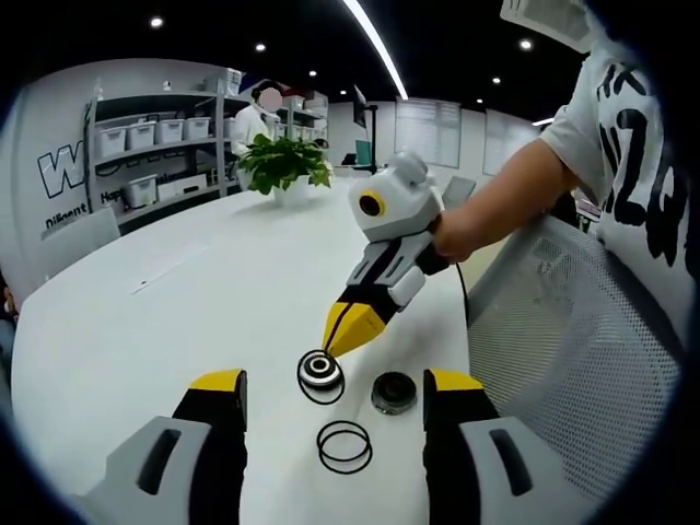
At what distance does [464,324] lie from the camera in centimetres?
29.5

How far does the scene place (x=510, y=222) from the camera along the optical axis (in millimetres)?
233

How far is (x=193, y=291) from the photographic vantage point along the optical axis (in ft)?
1.141

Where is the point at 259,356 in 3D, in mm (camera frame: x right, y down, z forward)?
(-99, 104, 241)

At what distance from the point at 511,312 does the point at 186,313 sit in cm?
46.8

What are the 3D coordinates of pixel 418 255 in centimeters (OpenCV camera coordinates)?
(6.1, -0.9, 18.8)

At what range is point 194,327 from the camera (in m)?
0.270

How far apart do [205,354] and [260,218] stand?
23.44 inches

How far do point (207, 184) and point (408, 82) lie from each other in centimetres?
472.5

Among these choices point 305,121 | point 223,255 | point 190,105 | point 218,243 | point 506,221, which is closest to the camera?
point 506,221

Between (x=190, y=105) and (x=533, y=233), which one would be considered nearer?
(x=533, y=233)

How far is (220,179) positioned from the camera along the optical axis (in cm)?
219.0

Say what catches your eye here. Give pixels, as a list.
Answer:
- loose rings (345, 445)

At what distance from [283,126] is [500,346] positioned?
12.593 feet

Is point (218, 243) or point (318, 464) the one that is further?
point (218, 243)

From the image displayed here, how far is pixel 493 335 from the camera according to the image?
25.2 centimetres

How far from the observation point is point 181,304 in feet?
1.021

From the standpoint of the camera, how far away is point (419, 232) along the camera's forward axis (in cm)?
20.4
